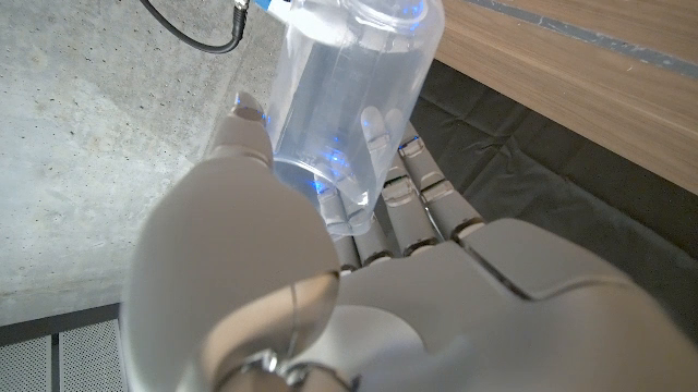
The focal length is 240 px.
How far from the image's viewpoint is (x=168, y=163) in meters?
0.947

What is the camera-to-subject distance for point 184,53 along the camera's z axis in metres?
0.775

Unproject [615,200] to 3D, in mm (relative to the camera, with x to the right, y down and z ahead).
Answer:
(455, -2, 407)

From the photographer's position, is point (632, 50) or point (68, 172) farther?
point (68, 172)

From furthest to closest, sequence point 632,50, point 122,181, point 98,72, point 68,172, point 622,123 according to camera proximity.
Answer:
point 122,181 > point 68,172 > point 98,72 > point 622,123 > point 632,50

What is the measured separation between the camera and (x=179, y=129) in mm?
896

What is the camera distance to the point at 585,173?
0.433m

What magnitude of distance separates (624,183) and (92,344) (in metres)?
1.774

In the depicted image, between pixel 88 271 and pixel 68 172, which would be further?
pixel 88 271

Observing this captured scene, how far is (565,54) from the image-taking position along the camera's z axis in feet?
0.971

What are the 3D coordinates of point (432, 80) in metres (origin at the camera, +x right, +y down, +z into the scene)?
(0.228, -0.291, 0.625)

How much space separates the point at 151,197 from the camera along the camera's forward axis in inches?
38.76

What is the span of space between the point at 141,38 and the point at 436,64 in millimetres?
825

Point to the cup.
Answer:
(351,97)

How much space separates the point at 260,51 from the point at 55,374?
137.4cm

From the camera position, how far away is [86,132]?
0.739 m

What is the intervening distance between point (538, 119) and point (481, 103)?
0.371ft

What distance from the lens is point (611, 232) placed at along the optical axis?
1.333ft
